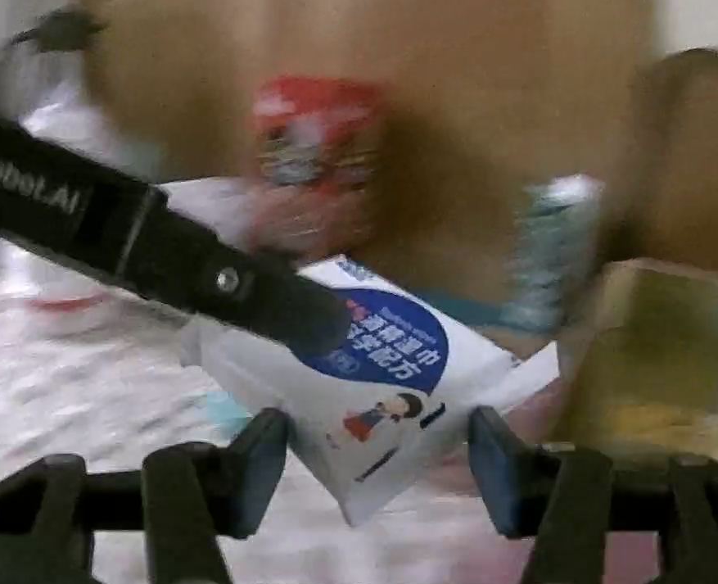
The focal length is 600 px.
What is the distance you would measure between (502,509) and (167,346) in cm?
34.9

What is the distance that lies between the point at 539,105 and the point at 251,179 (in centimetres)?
35.1

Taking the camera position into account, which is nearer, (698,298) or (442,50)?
(698,298)

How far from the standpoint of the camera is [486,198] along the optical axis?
58.0 cm

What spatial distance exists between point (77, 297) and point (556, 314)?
39.2 centimetres

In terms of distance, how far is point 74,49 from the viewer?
2.100 ft

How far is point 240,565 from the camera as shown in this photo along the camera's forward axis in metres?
0.231

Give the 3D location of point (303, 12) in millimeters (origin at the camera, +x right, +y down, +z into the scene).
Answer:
(-63, -308, 618)

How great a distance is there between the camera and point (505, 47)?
20.78 inches

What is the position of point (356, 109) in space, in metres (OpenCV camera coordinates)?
(-0.003, -0.165, 0.531)

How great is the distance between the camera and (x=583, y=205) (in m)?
0.490

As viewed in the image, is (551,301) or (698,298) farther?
(551,301)

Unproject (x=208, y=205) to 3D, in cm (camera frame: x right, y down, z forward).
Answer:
(-13.5, -7.7, 52.7)

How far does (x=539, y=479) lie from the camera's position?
9.1cm

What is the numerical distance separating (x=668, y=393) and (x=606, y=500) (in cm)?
35.2

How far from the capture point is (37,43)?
627mm

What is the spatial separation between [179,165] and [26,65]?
9.79 inches

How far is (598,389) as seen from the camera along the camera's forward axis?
37.9 cm

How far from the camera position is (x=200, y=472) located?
8.7 centimetres

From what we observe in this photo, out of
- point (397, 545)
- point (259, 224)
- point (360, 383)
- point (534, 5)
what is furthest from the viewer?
point (259, 224)

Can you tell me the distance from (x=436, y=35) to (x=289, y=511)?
0.471 metres

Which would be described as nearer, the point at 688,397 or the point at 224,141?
the point at 688,397

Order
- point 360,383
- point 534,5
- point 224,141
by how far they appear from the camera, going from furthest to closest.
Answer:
point 224,141
point 534,5
point 360,383
